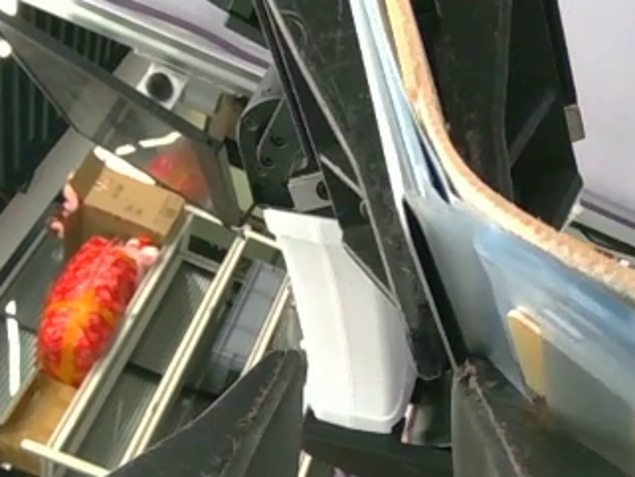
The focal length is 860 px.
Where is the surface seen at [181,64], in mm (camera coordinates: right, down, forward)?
(-115, -149, 751)

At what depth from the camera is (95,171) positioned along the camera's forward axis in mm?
4433

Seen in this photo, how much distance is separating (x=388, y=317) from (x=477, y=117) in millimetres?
264

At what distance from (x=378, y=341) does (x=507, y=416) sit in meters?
0.325

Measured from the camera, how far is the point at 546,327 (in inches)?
4.38

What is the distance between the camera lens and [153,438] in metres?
3.964

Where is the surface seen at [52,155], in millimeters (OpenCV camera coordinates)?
(-1445, -454, 4862)

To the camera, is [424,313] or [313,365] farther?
[313,365]

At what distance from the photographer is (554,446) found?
9.4 cm

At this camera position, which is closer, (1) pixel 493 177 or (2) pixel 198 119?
(1) pixel 493 177

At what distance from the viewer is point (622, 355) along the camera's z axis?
97 millimetres

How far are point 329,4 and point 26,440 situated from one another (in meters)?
3.867

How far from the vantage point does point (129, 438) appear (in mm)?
3986

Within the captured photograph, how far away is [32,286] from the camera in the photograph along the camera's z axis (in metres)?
4.478

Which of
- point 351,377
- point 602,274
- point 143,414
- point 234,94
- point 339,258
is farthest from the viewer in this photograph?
point 143,414

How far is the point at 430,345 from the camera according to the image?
0.150 meters

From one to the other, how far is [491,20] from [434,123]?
0.056m

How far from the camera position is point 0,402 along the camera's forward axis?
417.2 centimetres

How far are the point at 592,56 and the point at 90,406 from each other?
11.791ft

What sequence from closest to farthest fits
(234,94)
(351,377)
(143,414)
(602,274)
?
1. (602,274)
2. (351,377)
3. (234,94)
4. (143,414)

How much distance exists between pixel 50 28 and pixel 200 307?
3641mm

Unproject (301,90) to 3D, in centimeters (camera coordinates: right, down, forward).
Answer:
(-0.3, -3.5, 20.4)

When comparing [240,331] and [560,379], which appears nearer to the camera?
[560,379]
